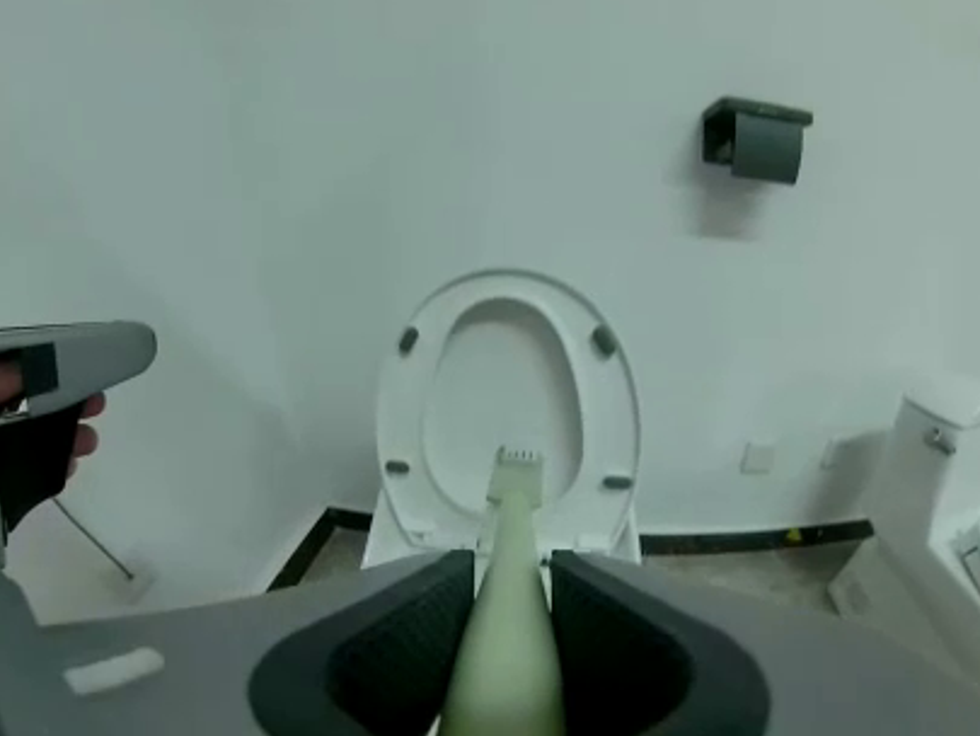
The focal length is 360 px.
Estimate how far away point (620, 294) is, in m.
0.720
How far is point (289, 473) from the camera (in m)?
0.911
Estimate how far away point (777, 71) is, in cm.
49.8
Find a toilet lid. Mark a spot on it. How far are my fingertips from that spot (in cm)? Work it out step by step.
Where the fingertips would meet: at (489, 544), depth ≈ 10.7 cm
Toilet lid: at (504, 357), depth ≈ 49.8 cm
Ahead = object depth − fingertip depth = 49.8 − 10.7 = 39.1 cm
Right of the fingertips ≈ -0.3 cm
Down from the fingertips ≈ -7.4 cm
Total distance = √(ahead² + right² + down²) = √(39.1² + (-0.3)² + (-7.4)²) = 39.8 cm
